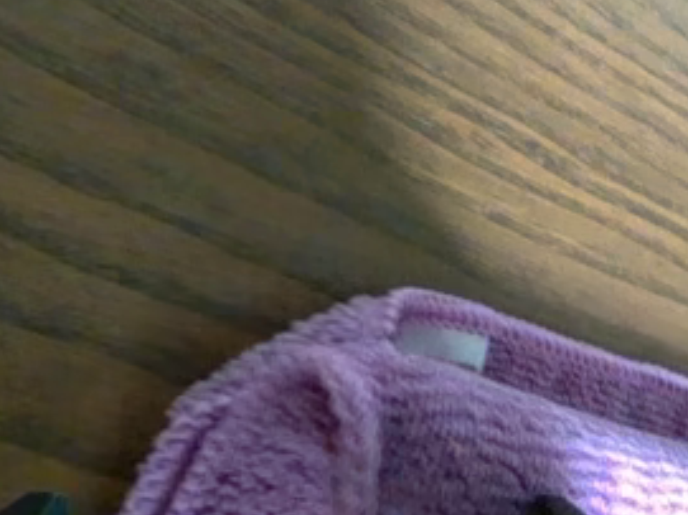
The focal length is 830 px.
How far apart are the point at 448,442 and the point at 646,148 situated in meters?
0.10

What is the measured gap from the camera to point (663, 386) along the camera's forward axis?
0.17 meters

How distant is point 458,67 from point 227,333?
0.213ft

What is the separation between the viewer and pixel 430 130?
14.5 centimetres

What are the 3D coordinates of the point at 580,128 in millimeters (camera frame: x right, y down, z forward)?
(47, -26, 169)

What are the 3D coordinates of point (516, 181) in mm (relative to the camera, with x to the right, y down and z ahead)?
(32, -14, 158)

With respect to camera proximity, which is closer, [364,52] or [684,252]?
[364,52]

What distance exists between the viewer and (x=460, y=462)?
0.11 meters

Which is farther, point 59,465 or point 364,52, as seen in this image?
point 364,52

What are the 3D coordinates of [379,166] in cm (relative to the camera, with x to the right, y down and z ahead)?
(0.6, -1.5, 13.9)

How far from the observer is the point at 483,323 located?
14.4cm

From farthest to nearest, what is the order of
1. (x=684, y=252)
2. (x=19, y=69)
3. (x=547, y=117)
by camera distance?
(x=684, y=252), (x=547, y=117), (x=19, y=69)

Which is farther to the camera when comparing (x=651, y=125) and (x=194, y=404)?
(x=651, y=125)

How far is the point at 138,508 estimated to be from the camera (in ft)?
0.34

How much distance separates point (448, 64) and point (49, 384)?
87 millimetres

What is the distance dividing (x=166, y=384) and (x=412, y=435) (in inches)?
1.40

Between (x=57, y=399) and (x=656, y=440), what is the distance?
9.3cm

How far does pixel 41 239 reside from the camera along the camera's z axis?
106mm

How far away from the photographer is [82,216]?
109mm

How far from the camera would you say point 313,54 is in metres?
0.13

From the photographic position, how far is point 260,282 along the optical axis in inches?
4.93

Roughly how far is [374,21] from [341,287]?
0.04m

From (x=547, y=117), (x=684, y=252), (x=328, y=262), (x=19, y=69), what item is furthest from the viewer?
(x=684, y=252)
